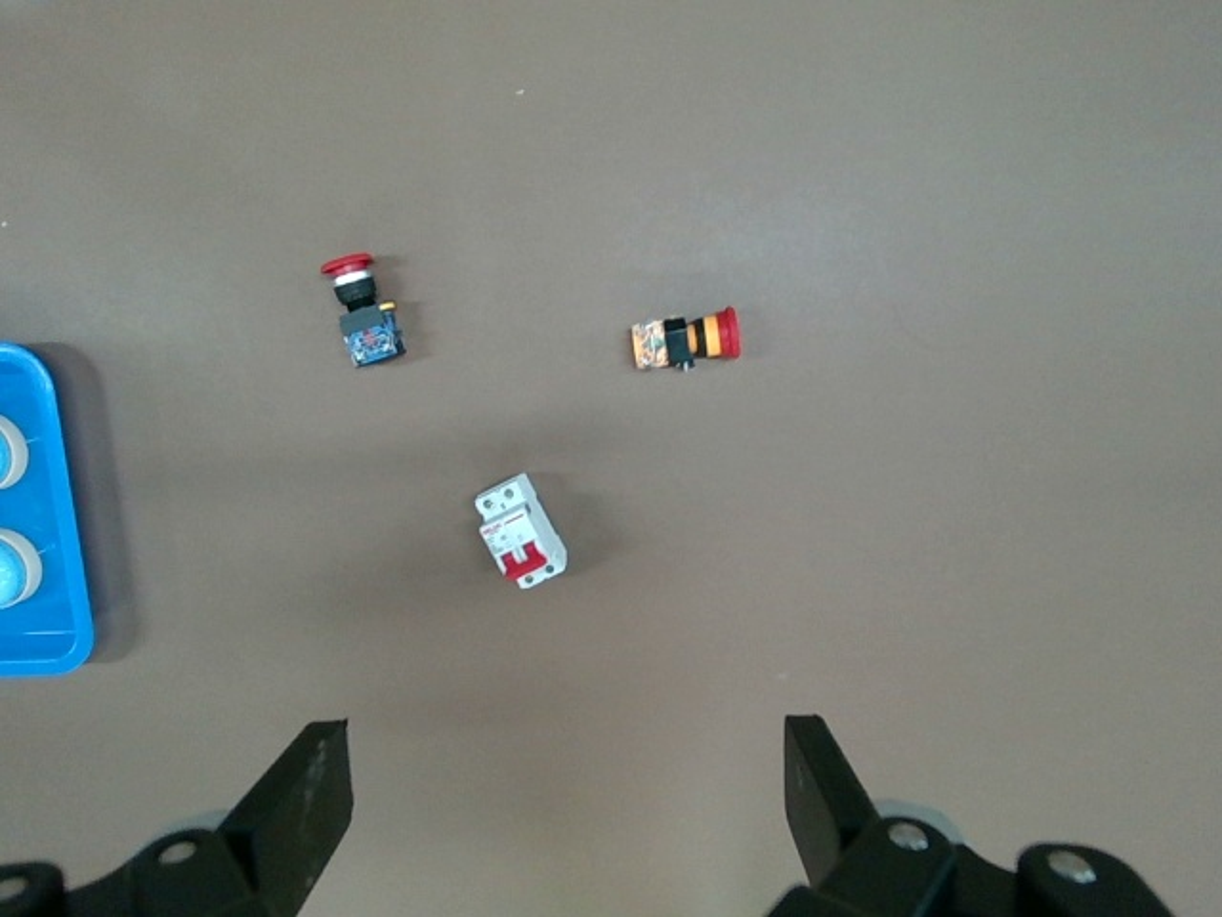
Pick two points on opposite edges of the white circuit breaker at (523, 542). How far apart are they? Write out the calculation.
True span ≈ 7.7 cm
Opposite edges: (494, 486), (542, 579)
Apparent span = √((542 − 494)² + (579 − 486)²) = 105 px
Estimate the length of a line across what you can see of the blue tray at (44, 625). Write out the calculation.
True span ≈ 24.4 cm
Opposite edges: (46, 371), (46, 673)
Apparent span = 673 − 371 = 302 px
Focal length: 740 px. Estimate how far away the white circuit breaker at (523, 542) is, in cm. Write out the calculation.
Distance = focal length × true span / apparent span = 740 × 7.7 / 105 = 54.3 cm
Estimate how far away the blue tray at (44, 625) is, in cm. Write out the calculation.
Distance = focal length × true span / apparent span = 740 × 24.4 / 302 = 59.8 cm
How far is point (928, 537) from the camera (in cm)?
58.1
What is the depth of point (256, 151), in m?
0.544
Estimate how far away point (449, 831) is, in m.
0.636
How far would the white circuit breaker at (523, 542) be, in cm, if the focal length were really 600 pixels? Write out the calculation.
Distance = focal length × true span / apparent span = 600 × 7.7 / 105 = 44.0 cm
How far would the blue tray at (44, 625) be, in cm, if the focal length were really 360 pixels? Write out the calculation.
Distance = focal length × true span / apparent span = 360 × 24.4 / 302 = 29.1 cm
